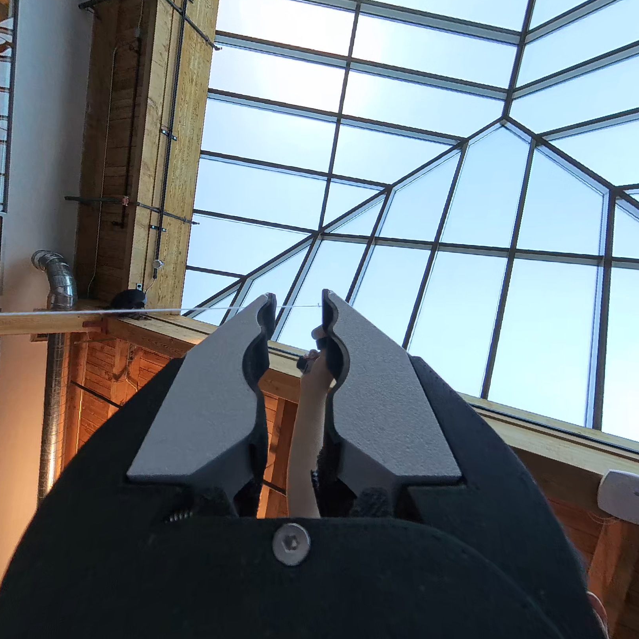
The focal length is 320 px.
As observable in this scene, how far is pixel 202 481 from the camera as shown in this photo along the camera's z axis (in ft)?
0.20

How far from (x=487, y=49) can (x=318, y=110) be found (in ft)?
8.67

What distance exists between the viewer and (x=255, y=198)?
15.793 ft

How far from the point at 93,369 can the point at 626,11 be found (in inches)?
328.95

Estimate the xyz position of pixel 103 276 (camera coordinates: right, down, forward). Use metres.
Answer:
(-3.225, -0.633, 4.543)

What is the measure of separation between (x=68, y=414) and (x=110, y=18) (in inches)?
224.46

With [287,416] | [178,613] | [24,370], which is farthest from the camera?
[24,370]

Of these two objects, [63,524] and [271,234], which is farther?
[271,234]

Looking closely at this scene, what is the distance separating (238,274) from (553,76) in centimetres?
502.0

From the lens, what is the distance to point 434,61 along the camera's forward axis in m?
4.81

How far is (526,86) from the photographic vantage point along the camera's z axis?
15.415 feet

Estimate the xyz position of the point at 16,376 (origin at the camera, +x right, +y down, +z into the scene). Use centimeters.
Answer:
(-407.0, 76.2, 400.9)

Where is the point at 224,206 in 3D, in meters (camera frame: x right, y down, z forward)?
(-1.471, -1.715, 4.790)

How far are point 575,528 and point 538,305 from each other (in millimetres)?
2108

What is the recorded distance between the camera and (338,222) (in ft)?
15.93

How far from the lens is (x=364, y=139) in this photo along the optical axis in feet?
15.92

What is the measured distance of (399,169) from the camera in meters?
4.90

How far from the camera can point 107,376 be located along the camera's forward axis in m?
4.55

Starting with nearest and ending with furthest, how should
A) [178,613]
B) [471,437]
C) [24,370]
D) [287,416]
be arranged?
[178,613] < [471,437] < [287,416] < [24,370]

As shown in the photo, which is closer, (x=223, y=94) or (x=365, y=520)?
(x=365, y=520)

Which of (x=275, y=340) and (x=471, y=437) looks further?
(x=275, y=340)

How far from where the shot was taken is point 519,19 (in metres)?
4.82

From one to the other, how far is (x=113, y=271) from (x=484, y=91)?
6.04 metres
